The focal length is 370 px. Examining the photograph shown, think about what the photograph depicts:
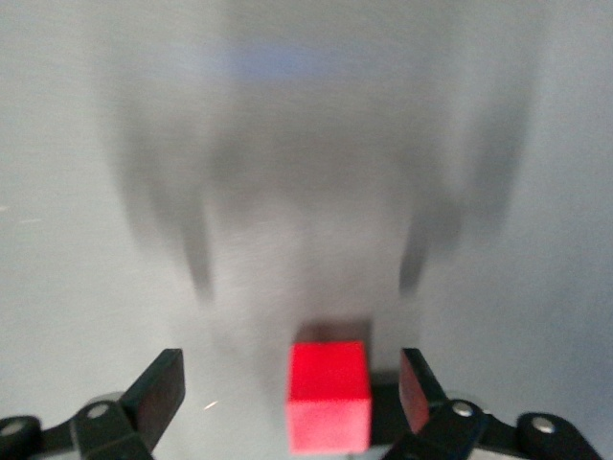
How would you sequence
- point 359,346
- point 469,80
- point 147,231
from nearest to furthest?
1. point 469,80
2. point 147,231
3. point 359,346

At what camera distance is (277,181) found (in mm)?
147

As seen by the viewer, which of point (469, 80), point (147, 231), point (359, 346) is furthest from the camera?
point (359, 346)

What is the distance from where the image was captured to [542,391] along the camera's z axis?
207 mm

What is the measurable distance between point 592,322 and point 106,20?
247mm

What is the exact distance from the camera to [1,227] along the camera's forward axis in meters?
0.148

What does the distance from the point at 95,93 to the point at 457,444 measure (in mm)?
154

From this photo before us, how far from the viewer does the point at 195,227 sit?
0.506 ft

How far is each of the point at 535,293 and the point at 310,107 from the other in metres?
0.138

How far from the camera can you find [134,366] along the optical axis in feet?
0.611

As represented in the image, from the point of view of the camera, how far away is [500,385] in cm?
20.3

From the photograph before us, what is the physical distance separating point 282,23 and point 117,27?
5.4 centimetres

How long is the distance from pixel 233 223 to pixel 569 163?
139 mm

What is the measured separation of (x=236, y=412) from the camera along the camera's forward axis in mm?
203

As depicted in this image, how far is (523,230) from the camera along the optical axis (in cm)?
16.2

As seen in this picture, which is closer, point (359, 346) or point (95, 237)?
point (95, 237)

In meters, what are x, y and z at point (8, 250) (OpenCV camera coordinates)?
(-0.125, 0.008, 0.152)

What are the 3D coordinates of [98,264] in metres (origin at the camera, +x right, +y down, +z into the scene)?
(-0.091, 0.014, 0.159)

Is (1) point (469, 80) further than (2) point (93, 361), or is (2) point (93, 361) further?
(2) point (93, 361)

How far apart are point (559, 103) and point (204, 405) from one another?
0.217 m

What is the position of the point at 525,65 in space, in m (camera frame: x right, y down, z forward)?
(0.078, -0.060, 0.132)

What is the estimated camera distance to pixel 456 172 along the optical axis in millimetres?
149
